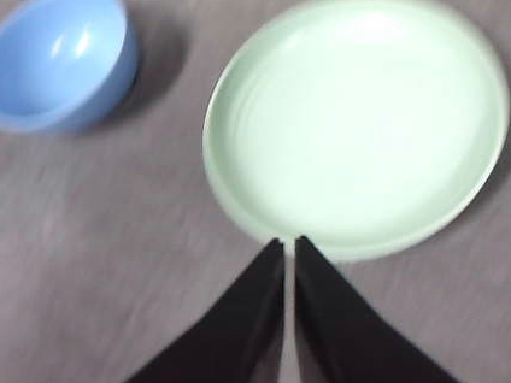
Q1. what's the side-to-side gap from the fingers to the blue bowl @ <56, 57>
[centimeters] No need to be exact.
A1. 21 cm left.

Q2. Quick one: is the green plate @ <357, 119> leftward of the tool tip?
A2. No.

Q3. Measured only along the gripper's pointing direction, how far away from the fingertips is the blue bowl @ <56, 57>? [centimeters] No need to be exact.
A3. Roughly 37 cm.

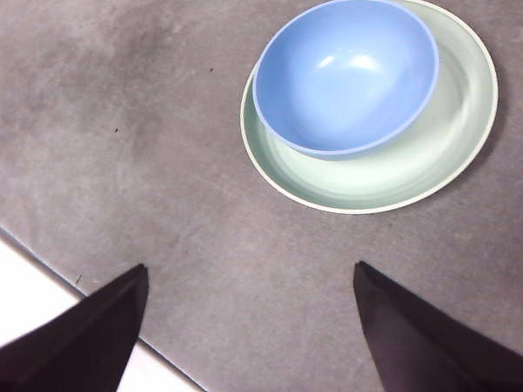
Q4. what's the side-to-side gap from the fingers to the bowl @ <347, 72>
[centimeters] No need to be exact.
A4. 9 cm right.

Q5. Quick one: is the plate @ <453, 140> leftward of the tool tip?
A5. No.

Q6. Measured only along the gripper's pointing direction, how far away from the fingertips is the bowl @ <347, 72>? [centimeters] No need to be exact.
A6. Roughly 27 cm.

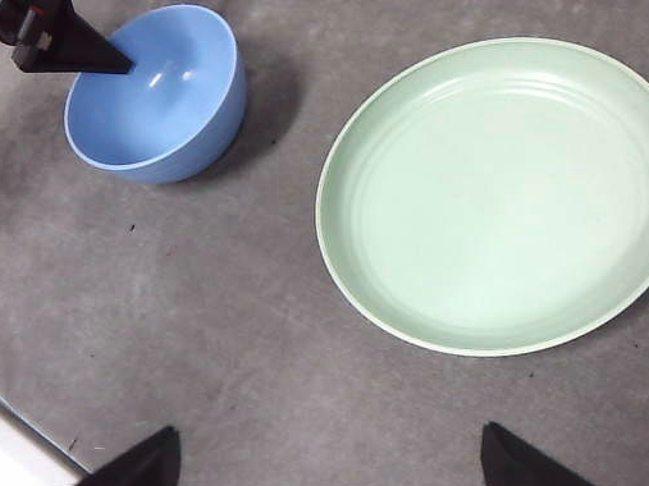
Q7. what's the side-to-side gap from the fingers to the bowl @ <159, 90>
[centimeters] No need to be exact.
A7. 13 cm left.

Q8. Quick one: is the plate @ <507, 192> leftward of the tool tip?
A8. No.

Q9. Measured only along the gripper's pointing direction, how far away from the fingertips is the plate @ <507, 192>? [centimeters] No need to be exact.
A9. Roughly 24 cm.

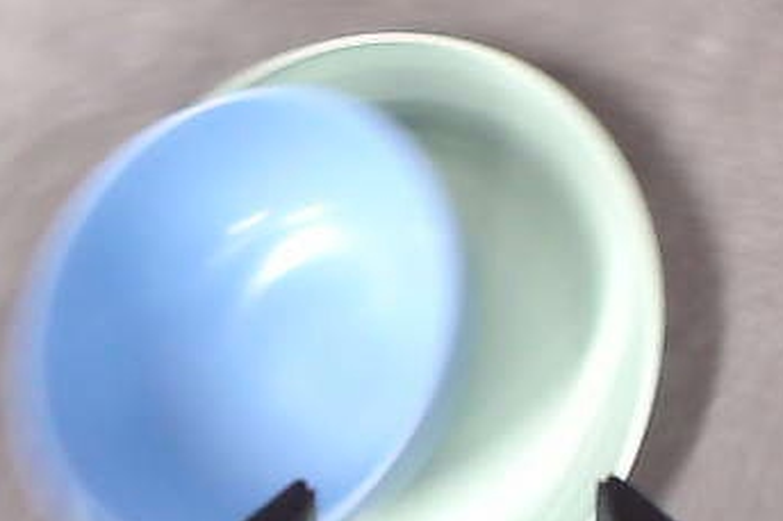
Q10. what's the side-to-side gap from the fingers to the bowl @ <240, 317>
[centimeters] No need to be exact.
A10. 7 cm left.

Q11. Quick one: is the plate @ <558, 317> leftward of the tool tip?
A11. No.

Q12. Measured only along the gripper's pointing direction, how far away from the fingertips is the bowl @ <240, 317>? [centimeters] No need to be exact.
A12. Roughly 20 cm.

